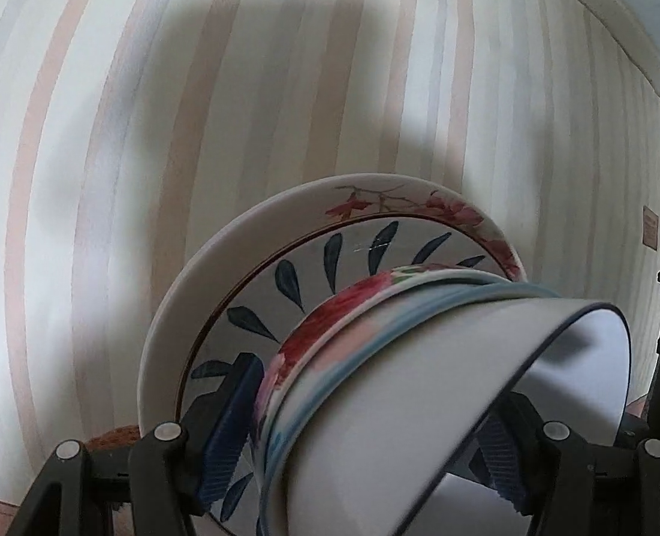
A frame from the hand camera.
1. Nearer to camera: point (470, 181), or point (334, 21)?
point (334, 21)
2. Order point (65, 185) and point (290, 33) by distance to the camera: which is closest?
point (65, 185)
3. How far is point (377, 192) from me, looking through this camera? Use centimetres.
12.6
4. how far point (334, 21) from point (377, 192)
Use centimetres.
9.9
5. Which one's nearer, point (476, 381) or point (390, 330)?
point (476, 381)
